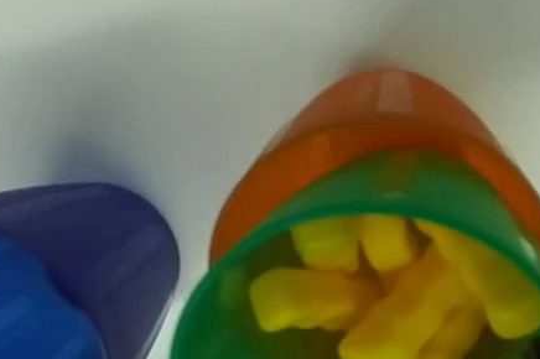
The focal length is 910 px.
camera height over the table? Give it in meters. The camera is at 0.271 metres.
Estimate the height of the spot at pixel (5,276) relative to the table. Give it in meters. It's 0.017 metres up.
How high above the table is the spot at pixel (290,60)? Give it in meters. It's 0.000 metres up.
